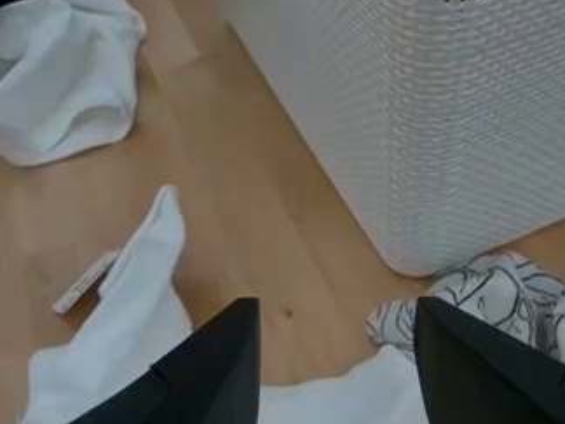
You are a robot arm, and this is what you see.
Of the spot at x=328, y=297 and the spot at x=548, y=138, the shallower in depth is the spot at x=548, y=138.
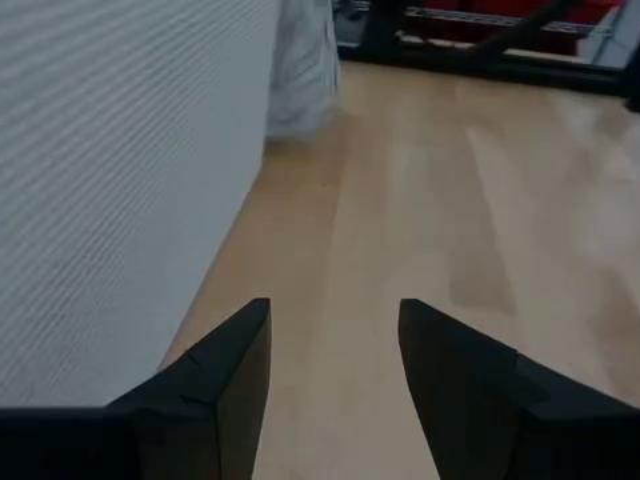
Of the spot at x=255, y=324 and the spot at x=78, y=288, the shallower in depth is the spot at x=255, y=324.
